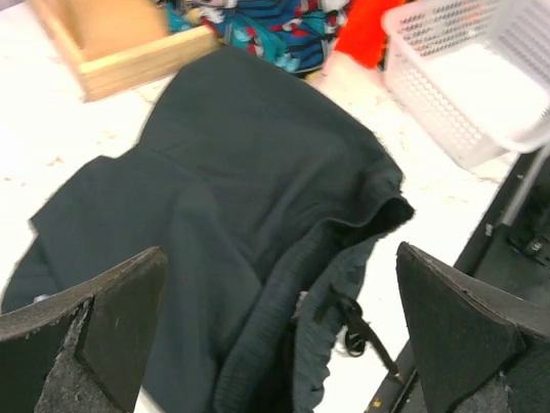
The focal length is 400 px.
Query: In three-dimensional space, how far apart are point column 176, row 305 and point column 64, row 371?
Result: Approx. 11.7 inches.
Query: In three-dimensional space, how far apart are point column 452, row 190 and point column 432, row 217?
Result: Approx. 2.4 inches.
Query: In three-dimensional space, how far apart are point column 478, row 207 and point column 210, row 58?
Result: Approx. 16.3 inches.
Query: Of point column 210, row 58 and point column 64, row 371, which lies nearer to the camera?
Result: Point column 64, row 371.
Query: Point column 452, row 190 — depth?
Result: Approx. 21.4 inches.
